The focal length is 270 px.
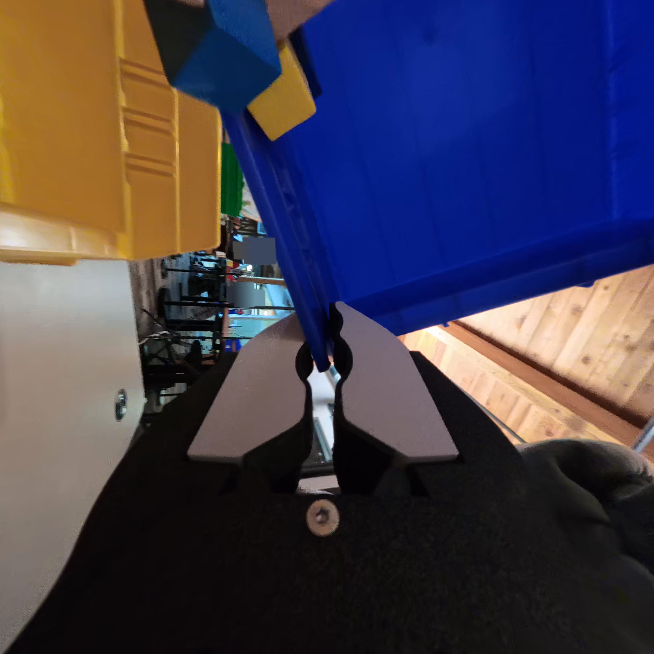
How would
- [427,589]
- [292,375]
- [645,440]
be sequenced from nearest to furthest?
[427,589] < [292,375] < [645,440]

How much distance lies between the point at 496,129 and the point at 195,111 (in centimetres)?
18.9

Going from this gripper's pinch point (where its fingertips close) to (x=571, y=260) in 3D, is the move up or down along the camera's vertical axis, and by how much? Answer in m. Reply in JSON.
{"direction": "up", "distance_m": 0.026}

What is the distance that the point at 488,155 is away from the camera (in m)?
0.17

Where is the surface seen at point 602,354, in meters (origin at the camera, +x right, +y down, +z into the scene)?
(2.075, 0.207, 2.070)

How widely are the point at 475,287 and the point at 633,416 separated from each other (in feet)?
9.10

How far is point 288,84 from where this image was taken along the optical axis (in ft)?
0.28

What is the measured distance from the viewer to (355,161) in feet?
0.55

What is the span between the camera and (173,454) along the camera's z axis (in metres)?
0.06

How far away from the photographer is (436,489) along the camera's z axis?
0.06 meters

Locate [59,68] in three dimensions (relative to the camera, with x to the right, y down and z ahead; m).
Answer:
(-0.126, -0.122, 0.130)

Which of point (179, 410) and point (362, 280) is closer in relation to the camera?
point (179, 410)

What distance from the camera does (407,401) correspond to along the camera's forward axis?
0.08m

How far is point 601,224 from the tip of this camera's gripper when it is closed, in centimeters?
18.3

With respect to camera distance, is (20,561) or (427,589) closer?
(427,589)

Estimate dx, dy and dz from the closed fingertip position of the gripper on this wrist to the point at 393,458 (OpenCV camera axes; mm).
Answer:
(17, 40, -80)

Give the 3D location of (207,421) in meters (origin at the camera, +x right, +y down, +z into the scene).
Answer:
(-0.031, 0.024, 0.071)

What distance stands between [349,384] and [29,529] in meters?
0.23

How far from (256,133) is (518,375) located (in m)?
2.81

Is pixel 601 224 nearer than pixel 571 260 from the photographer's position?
No

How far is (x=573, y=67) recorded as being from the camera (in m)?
0.15

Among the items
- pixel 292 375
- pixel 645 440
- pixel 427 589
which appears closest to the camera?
pixel 427 589

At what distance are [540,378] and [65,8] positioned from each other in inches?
116.79

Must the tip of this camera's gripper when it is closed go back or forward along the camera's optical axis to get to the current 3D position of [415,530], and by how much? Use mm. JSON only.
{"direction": "back", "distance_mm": 96}

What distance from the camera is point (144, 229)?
0.18m

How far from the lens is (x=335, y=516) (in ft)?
0.16

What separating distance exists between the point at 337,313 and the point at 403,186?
10.9 centimetres
